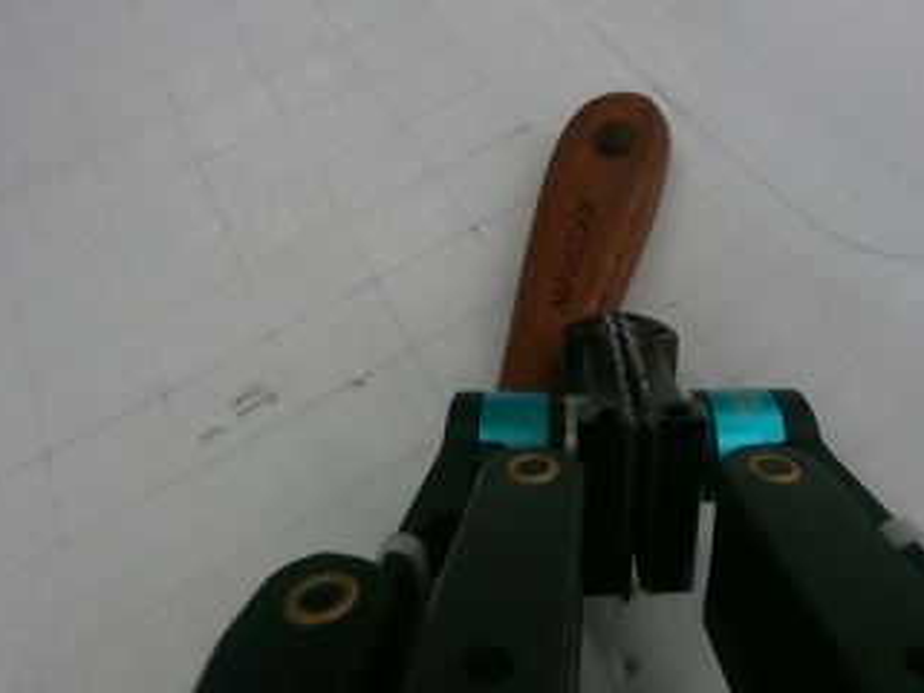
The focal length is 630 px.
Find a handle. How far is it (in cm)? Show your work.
Pixel: (581, 235)
Edge pixels: (533, 232), (640, 258)
Size in pixels = sqrt((640 - 533)^2 + (258 - 232)^2) = 110 px
True size ≈ 2.1 cm
Depth = focal length * true size / size in pixels = 630 * 2.1 / 110 = 12.0 cm
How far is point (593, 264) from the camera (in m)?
0.109
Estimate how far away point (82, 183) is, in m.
0.153
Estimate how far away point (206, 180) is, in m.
0.148
